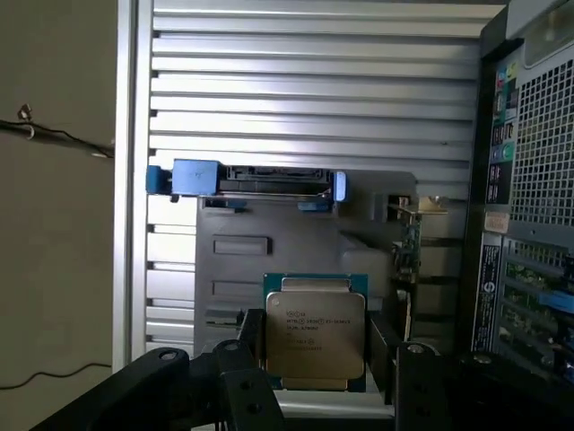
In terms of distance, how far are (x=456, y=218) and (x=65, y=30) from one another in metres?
1.39

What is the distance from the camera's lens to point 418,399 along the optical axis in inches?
3.16

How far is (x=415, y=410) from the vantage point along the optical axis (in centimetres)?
7.6

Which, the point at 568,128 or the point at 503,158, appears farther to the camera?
the point at 503,158

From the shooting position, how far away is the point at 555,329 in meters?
0.23

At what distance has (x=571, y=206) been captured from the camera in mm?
221

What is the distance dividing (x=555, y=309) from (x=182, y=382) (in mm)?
248

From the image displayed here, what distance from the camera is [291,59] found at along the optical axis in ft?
1.15

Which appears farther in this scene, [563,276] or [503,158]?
[503,158]

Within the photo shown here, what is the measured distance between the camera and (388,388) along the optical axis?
0.369ft

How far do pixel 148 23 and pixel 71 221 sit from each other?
3.521ft

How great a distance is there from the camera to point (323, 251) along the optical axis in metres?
0.35

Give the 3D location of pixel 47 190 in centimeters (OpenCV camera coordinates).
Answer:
(-82.9, -10.0, 121.4)

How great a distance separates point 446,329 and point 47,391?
145.8 centimetres

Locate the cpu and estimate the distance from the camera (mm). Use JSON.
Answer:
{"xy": [315, 327], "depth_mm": 142}

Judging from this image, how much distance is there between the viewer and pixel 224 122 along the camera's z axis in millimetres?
357

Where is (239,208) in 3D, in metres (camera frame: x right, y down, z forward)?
(-0.046, -0.011, 0.347)

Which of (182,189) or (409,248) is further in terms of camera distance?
(409,248)
